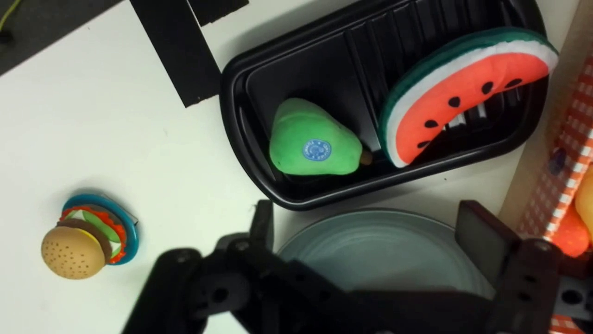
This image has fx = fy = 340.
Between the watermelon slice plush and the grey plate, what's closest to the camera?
watermelon slice plush
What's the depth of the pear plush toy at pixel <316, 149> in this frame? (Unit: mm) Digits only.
261
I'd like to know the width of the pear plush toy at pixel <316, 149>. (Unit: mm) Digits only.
72
